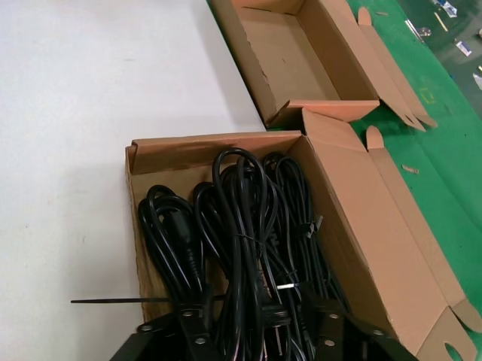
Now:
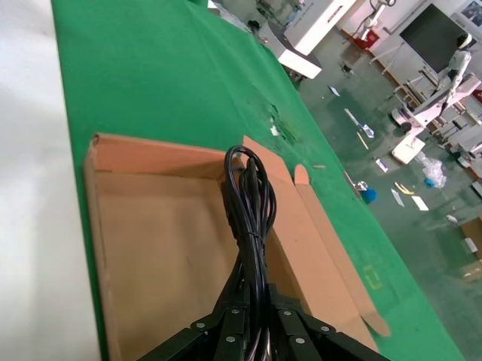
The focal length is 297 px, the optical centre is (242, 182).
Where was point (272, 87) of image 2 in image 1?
out of view
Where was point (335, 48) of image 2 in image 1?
out of view
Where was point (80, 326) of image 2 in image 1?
[234, 76]
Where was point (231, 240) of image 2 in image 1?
[311, 54]
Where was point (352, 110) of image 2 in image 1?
out of view
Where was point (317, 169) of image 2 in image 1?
[380, 15]
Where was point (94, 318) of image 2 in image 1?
[240, 74]
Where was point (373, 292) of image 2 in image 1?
[426, 104]
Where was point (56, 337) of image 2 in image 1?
[224, 77]
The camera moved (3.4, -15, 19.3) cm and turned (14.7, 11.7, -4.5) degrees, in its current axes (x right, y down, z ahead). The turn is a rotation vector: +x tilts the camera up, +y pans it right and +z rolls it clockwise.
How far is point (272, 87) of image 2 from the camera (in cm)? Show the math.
In image 1: out of view, so can't triangulate
Estimated depth ~ 72.2 cm
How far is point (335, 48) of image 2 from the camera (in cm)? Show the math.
In image 1: out of view, so can't triangulate
Estimated depth ~ 536.3 cm
